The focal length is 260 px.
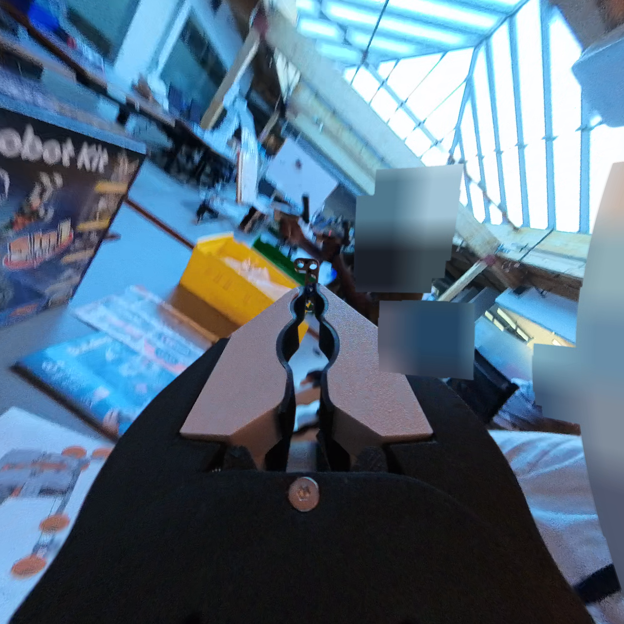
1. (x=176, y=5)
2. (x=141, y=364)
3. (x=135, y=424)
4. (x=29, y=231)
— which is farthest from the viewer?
(x=176, y=5)

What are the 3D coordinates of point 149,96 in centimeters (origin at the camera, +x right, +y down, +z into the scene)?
(-145.8, -192.6, 234.2)

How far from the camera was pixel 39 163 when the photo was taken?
183 millimetres

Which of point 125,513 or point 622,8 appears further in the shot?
point 622,8

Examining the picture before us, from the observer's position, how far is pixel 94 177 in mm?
233

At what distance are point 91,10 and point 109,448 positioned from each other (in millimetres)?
6384

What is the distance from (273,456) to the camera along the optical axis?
35.8 cm

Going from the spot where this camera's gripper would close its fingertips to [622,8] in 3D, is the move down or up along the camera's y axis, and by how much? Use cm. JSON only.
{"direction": "up", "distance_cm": 173.8}

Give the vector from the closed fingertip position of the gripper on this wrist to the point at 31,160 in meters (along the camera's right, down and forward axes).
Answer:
(-0.189, -0.088, 0.025)

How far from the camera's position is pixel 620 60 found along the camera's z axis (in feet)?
4.57

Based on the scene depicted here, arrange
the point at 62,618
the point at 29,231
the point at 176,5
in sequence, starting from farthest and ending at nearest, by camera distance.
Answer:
the point at 176,5
the point at 29,231
the point at 62,618

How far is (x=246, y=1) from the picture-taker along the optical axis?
4.83m

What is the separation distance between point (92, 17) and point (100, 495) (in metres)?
6.53

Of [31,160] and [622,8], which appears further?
[622,8]

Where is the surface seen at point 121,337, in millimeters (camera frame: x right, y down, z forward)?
(-253, 34, 348)

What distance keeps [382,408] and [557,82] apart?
6499 millimetres

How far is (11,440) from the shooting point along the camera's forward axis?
209mm

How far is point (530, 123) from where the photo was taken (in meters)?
4.75

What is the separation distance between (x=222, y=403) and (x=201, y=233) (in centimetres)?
92.0

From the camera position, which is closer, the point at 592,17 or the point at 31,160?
the point at 31,160

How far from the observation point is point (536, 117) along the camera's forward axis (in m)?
4.62

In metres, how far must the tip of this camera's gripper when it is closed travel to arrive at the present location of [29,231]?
0.24

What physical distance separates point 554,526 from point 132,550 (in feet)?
1.49

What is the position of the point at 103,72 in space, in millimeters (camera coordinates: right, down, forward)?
(-1471, -1689, 1847)

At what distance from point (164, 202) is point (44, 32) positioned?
1758mm

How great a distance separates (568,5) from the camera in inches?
63.51

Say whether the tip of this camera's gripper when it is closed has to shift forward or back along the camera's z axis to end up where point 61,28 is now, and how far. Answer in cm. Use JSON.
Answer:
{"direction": "forward", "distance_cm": 147.9}
